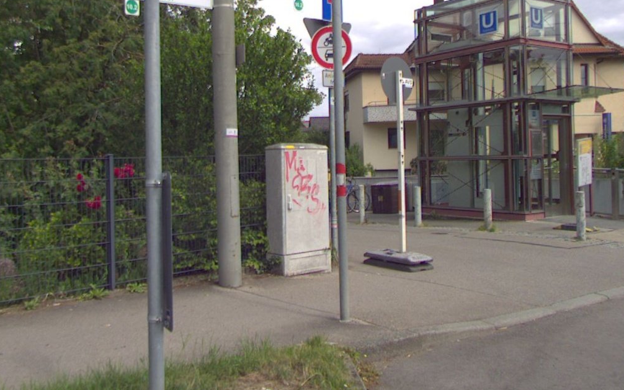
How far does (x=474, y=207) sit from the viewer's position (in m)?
14.5

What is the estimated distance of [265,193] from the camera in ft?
24.6

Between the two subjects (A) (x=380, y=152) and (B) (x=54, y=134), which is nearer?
(B) (x=54, y=134)

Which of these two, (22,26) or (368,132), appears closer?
(22,26)

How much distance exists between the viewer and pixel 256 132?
7775 mm

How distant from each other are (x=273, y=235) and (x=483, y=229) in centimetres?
619

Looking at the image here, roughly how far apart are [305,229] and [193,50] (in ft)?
7.95

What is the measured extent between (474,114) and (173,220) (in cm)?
962

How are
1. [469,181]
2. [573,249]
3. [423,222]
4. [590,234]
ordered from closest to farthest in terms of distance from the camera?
1. [573,249]
2. [590,234]
3. [423,222]
4. [469,181]

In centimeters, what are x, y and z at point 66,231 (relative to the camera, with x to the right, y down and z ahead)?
(-259, 38, 629)

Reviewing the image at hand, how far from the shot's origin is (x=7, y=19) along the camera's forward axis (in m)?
10.4

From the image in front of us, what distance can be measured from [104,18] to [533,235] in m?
7.83

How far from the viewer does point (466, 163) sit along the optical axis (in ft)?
49.0

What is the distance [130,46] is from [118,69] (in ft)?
3.30

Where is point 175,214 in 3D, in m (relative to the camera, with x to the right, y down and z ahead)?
(-1.50, 0.21, 6.63)

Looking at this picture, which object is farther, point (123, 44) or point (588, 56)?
point (588, 56)

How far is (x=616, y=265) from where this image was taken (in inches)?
329

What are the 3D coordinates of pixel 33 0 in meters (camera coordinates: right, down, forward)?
(-4.17, -2.80, 8.64)

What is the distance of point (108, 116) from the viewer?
8.13m

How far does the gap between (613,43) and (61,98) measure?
33055 mm

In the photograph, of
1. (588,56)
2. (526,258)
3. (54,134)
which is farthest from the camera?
(588,56)

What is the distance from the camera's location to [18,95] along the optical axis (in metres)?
8.38

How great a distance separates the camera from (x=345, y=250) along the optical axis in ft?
31.8
